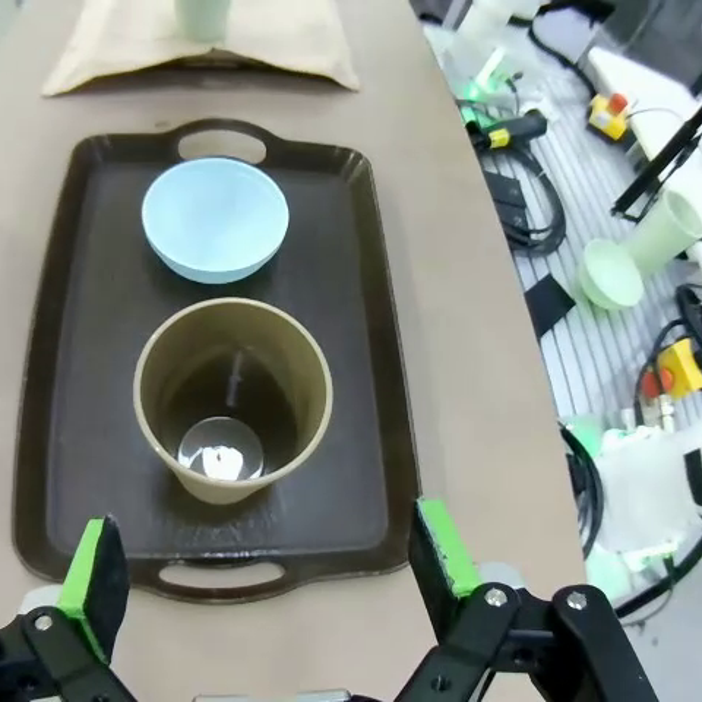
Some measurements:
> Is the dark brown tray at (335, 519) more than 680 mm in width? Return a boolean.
false
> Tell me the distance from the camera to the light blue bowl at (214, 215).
393 mm
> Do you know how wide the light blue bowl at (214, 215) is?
112 mm
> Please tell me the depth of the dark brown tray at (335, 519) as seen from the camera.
375 mm
